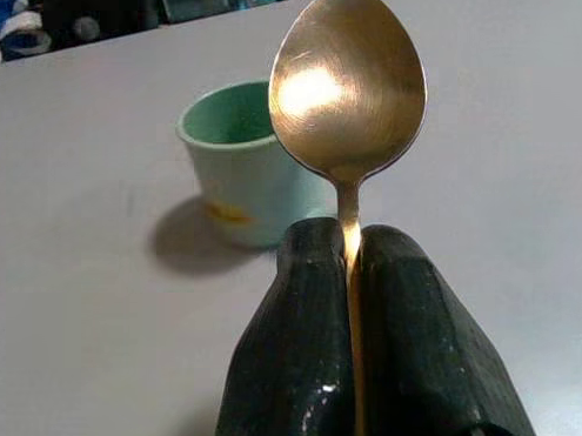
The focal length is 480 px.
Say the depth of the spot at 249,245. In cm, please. 29.3 cm
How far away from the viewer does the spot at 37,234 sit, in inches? 13.2 in
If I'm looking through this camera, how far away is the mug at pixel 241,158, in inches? 9.5 in
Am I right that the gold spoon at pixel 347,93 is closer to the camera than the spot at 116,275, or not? Yes
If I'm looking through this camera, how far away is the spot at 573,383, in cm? 19.8 cm
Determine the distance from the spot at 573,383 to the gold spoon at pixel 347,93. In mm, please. 162 mm
